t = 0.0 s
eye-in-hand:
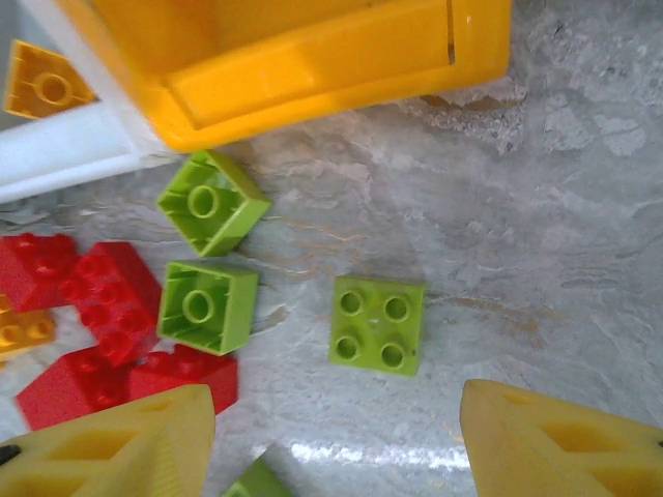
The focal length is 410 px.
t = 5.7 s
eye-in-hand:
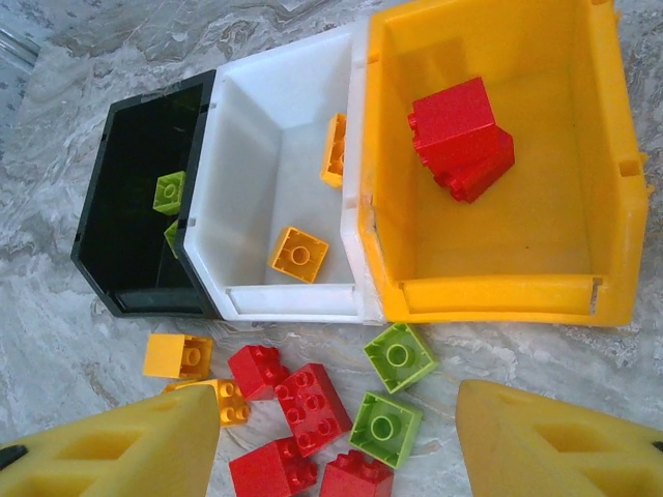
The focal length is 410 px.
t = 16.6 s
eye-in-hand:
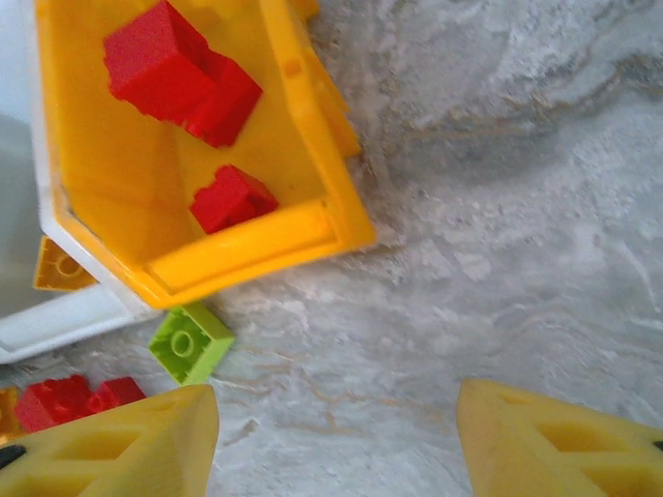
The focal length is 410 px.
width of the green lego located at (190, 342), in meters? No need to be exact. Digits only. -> 0.04
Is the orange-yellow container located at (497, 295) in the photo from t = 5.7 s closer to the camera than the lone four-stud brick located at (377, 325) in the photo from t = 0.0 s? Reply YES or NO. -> NO
